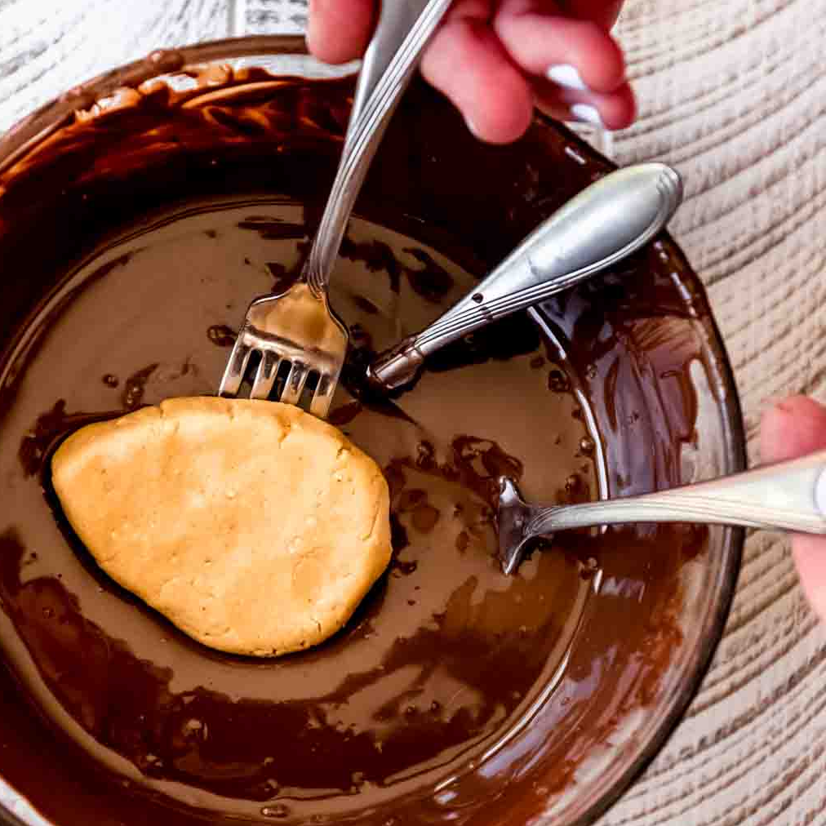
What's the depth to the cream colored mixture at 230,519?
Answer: about 45.2 centimeters
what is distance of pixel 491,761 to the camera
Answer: about 45.1 centimeters
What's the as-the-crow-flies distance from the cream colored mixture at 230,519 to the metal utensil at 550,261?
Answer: about 9.1 centimeters
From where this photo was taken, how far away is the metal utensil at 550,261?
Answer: about 43.0 centimeters
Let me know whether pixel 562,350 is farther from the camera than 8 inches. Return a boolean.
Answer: true
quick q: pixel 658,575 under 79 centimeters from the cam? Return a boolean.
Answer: true
